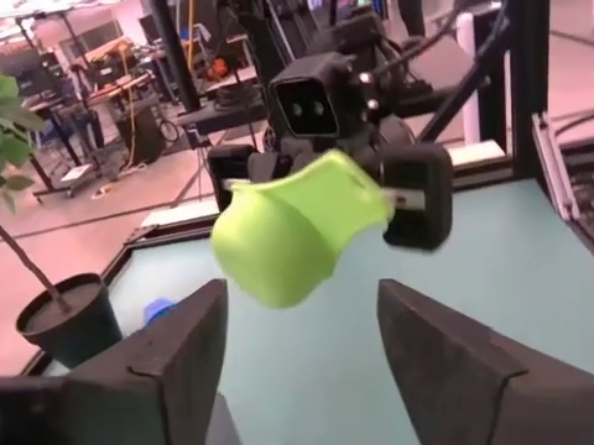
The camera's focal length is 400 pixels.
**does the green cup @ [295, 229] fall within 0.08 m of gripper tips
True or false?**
true

